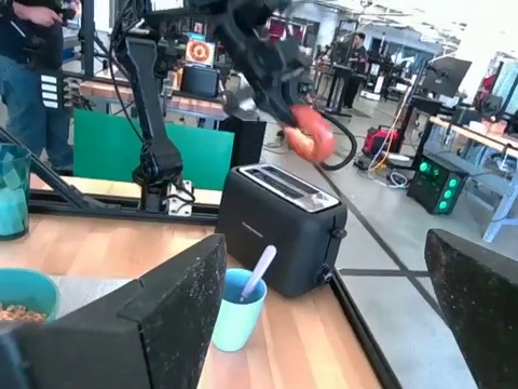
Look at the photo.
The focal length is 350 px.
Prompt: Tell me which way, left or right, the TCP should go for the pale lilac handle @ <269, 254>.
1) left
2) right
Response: 1) left

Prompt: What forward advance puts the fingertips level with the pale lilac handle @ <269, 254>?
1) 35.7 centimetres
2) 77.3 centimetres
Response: 1) 35.7 centimetres

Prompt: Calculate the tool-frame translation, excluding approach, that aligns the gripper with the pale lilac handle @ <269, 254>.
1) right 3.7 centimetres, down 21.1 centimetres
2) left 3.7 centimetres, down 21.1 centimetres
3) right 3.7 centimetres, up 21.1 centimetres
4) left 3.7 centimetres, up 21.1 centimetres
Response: 2) left 3.7 centimetres, down 21.1 centimetres

